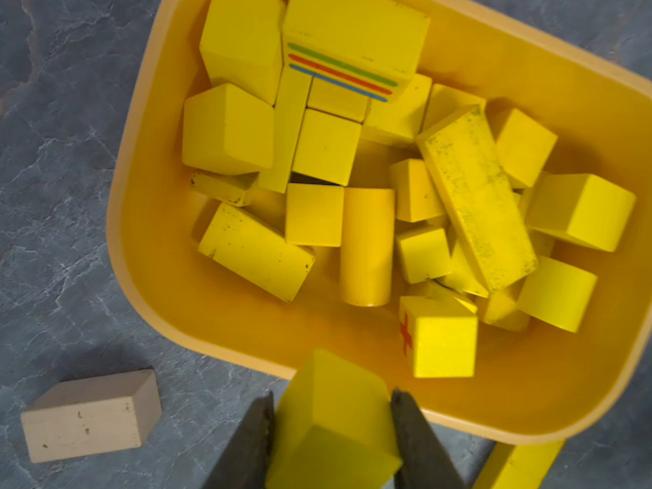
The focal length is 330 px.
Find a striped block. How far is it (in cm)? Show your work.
Position in the image: (351, 35)
Endpoints: (286, 12), (417, 64)
Apparent span = √((417 - 286)² + (64 - 12)²) = 141 px
Real span ≈ 5.7 cm
Distance = focal length · real span / apparent span = 330 · 5.7 / 141 = 13.3 cm
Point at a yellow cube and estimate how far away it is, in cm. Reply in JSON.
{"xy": [334, 451], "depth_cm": 7.3}
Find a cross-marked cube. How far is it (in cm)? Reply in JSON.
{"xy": [444, 344], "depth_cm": 15.3}
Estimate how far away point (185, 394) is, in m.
0.21
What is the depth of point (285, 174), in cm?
16.6
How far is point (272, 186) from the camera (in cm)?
16.5
